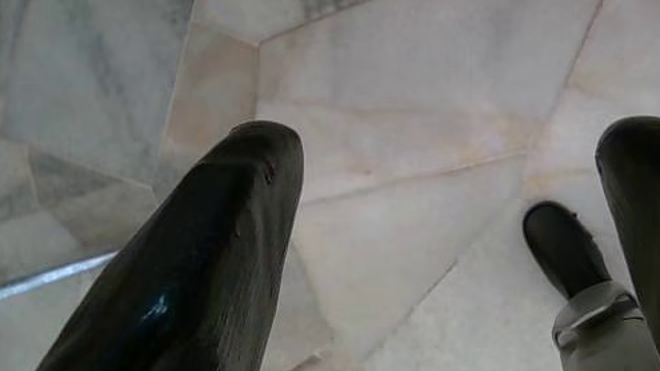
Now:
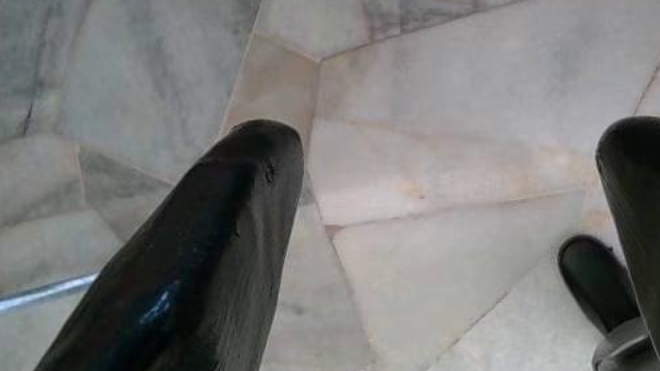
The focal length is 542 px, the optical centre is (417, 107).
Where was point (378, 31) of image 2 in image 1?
[313, 10]
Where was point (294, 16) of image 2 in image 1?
[229, 2]
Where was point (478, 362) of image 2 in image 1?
[433, 331]
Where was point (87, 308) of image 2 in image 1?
on the gripper
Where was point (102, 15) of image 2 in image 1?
[39, 15]
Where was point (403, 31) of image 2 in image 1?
[338, 8]
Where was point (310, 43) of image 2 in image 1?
[247, 27]
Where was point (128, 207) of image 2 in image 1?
[81, 205]
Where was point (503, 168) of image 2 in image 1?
[444, 138]
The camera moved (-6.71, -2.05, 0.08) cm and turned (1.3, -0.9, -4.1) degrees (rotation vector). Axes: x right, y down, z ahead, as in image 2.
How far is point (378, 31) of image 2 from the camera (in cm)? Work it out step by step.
In image 1: (313, 10)
Lens distortion: small
With the camera's turn undone = (313, 10) rotated by (-1.3, 0.9, 4.1) degrees = (329, 16)
Shift in x = 329 - 378 = -49 px
Pixels from centre = 329 - 417 = -88 px
Depth = (focal length * move right - pixels from centre * move ahead) / shift = (542 * (-6.71) - (-88) * 0.08) / (-49) = (-3636.82 - (-7.04)) / (-49) = -3629.78 / (-49) = 74.1 cm
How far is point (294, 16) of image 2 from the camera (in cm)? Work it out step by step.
In image 1: (229, 2)
Lens distortion: small
With the camera's turn undone = (229, 2) rotated by (-1.3, 0.9, 4.1) degrees = (247, 2)
Shift in x = 247 - 294 = -47 px
Pixels from centre = 247 - 417 = -170 px
Depth = (focal length * move right - pixels from centre * move ahead) / shift = (542 * (-6.71) - (-170) * 0.08) / (-47) = (-3636.82 - (-13.6)) / (-47) = -3623.22 / (-47) = 77.1 cm
